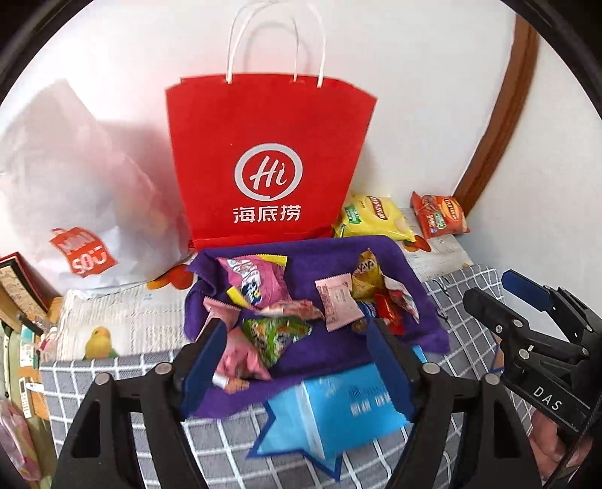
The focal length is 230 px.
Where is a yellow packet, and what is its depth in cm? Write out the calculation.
Location: (367, 277)
Edges: (367, 250), (367, 301)
Size in pixels = 301 - 250 = 51 px
True size ~ 7.7 cm
Distance = focal length * true size / size in pixels = 230 * 7.7 / 51 = 34.7 cm
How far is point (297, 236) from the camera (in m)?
0.36
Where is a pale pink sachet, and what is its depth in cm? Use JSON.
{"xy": [337, 301], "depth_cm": 31.6}
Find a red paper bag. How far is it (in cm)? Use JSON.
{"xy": [267, 166], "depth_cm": 25.9}
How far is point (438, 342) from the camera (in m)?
0.29
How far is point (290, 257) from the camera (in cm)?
36.9
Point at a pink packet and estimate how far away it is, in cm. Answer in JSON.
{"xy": [252, 278], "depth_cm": 26.6}
